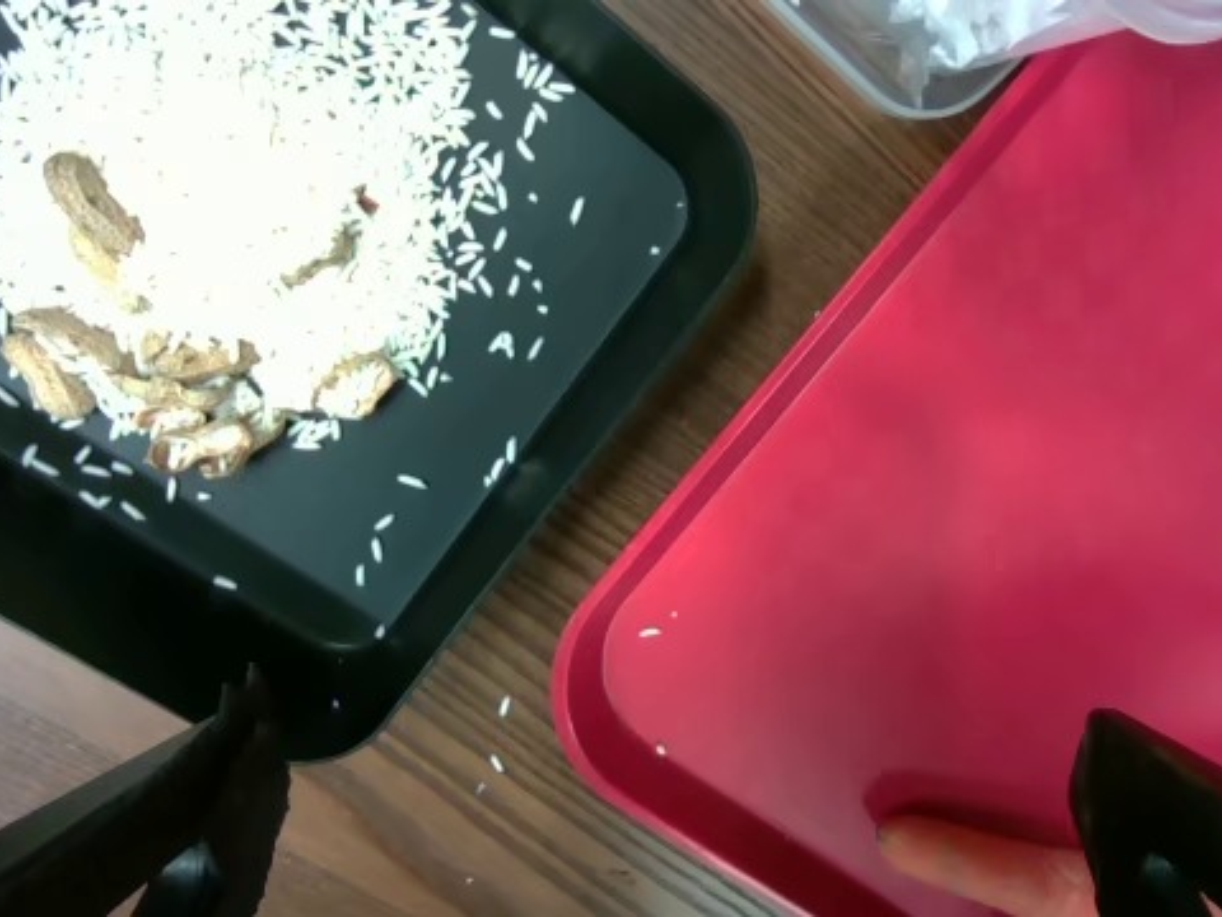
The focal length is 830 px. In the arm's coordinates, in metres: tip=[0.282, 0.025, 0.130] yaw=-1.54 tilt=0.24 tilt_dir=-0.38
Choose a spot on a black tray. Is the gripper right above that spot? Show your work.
Black tray: at (98, 576)
Where the gripper would land: (628, 463)
Error right in the picture: about -0.137 m
Error up in the picture: about -0.024 m
Picture right, in the arm's axes = (cos(yaw), sin(yaw)) = (cos(-1.54), sin(-1.54)) = (0.031, -1.000)
Picture up, in the arm's axes = (-sin(yaw), cos(yaw)) = (1.000, 0.031)
Move = error right * picture right + error up * picture up = -0.137 * (0.031, -1.000) + (-0.024) * (1.000, 0.031) = (-0.028, 0.136) m
Target = tip + move = (0.282, 0.025) + (-0.028, 0.136) = (0.254, 0.161) m
Distance to move = sqrt((-0.028)^2 + 0.136^2) = 0.139 m
Lined up (within 0.02 m)? 0.139 >= 0.02, so no
